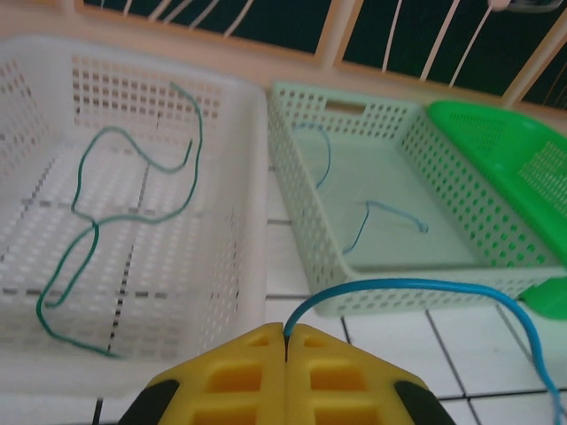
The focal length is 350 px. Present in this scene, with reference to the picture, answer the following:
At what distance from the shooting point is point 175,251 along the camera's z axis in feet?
1.102

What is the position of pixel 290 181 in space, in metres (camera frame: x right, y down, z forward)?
(0.010, -0.037, 0.402)

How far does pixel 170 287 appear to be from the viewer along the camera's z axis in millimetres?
308

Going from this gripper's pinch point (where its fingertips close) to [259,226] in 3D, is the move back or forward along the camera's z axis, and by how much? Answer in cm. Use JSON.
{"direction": "forward", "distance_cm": 15.3}

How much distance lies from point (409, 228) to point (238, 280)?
0.300m

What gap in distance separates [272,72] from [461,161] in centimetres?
29.6

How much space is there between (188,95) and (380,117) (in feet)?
1.009

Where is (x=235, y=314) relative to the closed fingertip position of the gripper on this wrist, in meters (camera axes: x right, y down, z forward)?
(-0.029, 0.025, 0.114)

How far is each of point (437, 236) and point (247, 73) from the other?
0.354 metres

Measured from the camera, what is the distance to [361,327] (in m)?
0.333

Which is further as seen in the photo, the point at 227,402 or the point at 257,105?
the point at 257,105

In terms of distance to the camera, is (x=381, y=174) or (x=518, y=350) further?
(x=381, y=174)

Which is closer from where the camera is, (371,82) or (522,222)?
(522,222)

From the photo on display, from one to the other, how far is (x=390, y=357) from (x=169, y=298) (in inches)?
8.04

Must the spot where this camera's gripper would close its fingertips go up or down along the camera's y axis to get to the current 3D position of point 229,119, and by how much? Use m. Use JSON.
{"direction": "up", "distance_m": 0.145}

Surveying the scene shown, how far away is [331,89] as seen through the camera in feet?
1.674

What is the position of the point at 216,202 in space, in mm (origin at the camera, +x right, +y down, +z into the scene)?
(-71, -13, 385)

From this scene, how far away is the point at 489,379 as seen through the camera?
1.072 feet

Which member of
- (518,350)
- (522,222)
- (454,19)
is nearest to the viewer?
(518,350)

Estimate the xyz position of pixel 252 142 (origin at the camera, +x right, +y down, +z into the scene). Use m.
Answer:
(-0.028, -0.067, 0.328)

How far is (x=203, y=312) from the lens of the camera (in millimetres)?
287

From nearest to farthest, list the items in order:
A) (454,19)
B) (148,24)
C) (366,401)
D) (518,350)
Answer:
1. (366,401)
2. (518,350)
3. (148,24)
4. (454,19)

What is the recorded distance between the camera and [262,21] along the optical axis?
471mm

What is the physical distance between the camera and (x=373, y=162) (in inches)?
21.62

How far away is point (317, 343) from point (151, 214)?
316mm

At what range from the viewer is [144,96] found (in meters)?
0.403

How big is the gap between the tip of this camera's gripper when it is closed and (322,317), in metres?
0.246
